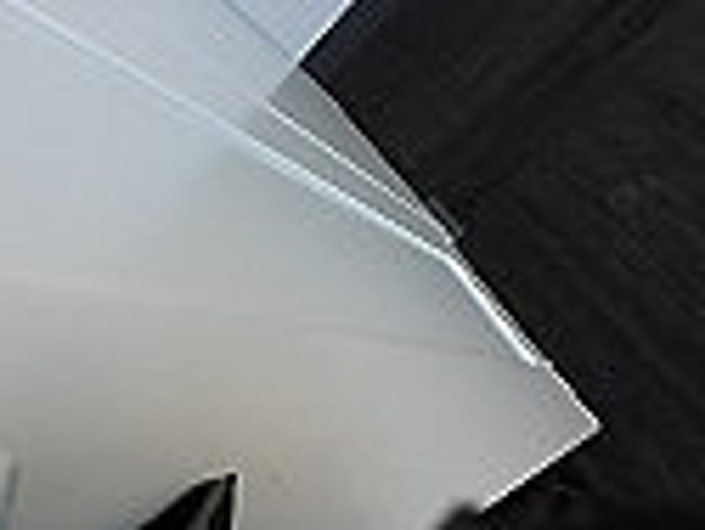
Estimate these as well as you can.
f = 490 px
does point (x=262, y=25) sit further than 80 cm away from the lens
Yes

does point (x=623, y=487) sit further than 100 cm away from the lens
No

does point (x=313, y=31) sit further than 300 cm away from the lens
No

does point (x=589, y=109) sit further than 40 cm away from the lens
Yes

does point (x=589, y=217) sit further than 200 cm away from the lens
No

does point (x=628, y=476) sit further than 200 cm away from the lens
No

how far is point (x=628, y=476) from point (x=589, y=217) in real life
41.2 cm

